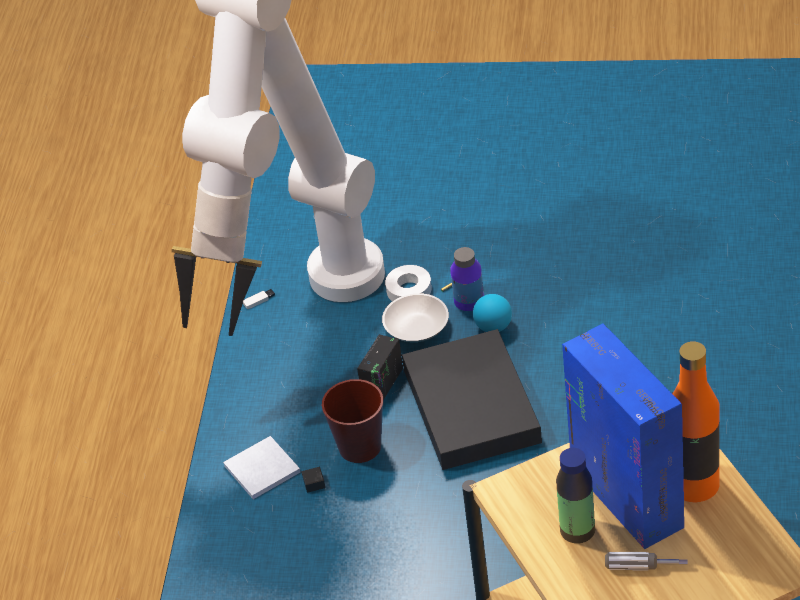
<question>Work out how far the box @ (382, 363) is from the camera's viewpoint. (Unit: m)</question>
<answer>The box @ (382, 363) sits about 3.18m away.</answer>
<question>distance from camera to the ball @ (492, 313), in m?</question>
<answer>That's 3.25m.</answer>
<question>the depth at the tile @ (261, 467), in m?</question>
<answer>Around 3.14m.</answer>
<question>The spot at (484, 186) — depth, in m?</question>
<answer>3.52m, roughly.</answer>
